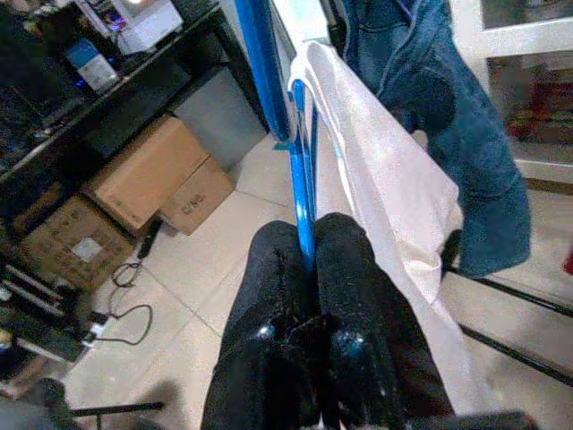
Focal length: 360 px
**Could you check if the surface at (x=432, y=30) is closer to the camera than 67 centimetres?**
Yes

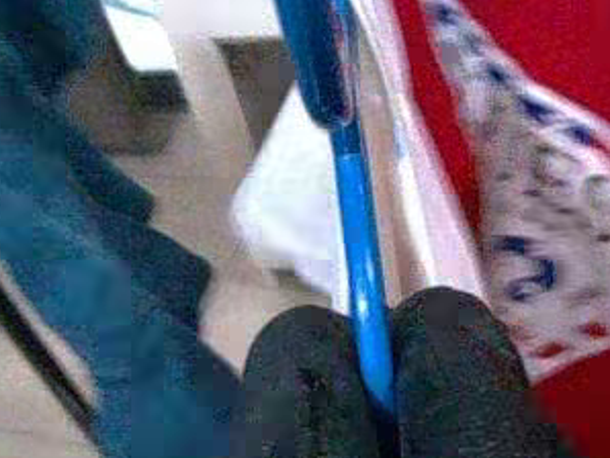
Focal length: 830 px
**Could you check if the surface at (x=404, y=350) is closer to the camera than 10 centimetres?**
Yes

